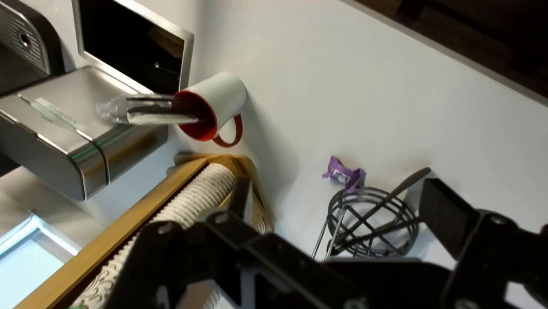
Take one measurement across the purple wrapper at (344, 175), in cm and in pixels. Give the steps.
Real size ≈ 7.2 cm
Endpoints: (327, 167), (363, 184)
Size in the image = √((363 - 327)² + (184 - 167)²) = 40 px
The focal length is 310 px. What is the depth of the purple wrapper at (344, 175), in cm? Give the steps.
Depth = focal length · real size / size in the image = 310 · 7.2 / 40 = 55.8 cm
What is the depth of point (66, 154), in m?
0.534
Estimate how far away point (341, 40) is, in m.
0.450
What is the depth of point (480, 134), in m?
0.435
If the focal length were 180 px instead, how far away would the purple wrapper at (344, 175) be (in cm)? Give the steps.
Depth = focal length · real size / size in the image = 180 · 7.2 / 40 = 32.4 cm
